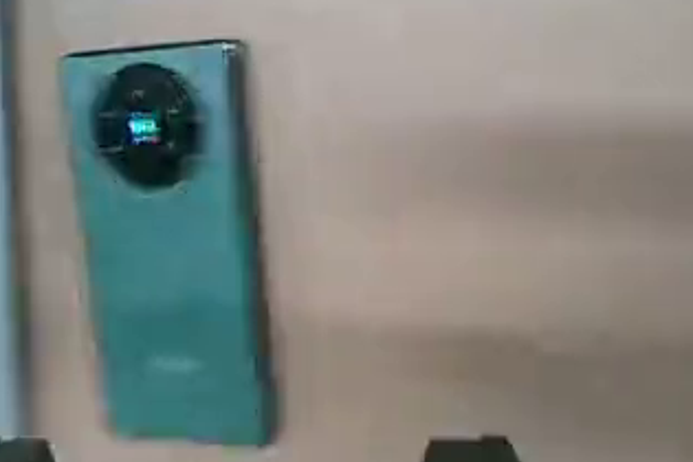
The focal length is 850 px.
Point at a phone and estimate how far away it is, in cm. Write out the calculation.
Position in the image: (177, 291)
Edge pixels: (150, 44), (189, 440)
Size in the image = √((189 - 150)² + (440 - 44)²) = 398 px
Physical size ≈ 15.2 cm
Distance from the camera = focal length · physical size / size in the image = 850 · 15.2 / 398 = 32.5 cm
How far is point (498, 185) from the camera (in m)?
0.296
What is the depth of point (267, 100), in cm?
31.2
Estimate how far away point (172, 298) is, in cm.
32.0
